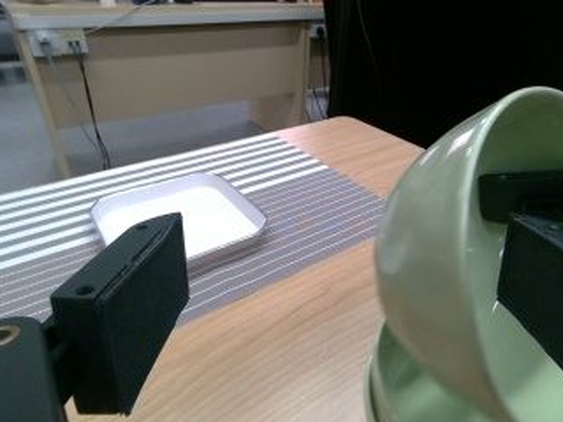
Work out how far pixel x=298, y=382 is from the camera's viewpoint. Close to 0.262 m.
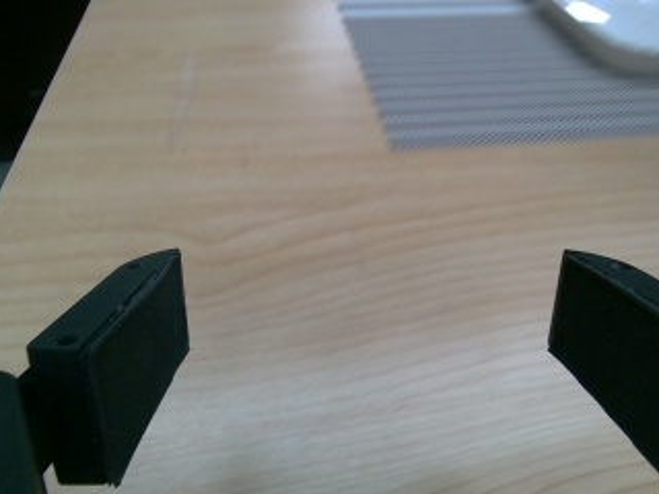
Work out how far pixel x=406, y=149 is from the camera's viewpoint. Close to 0.217 m.
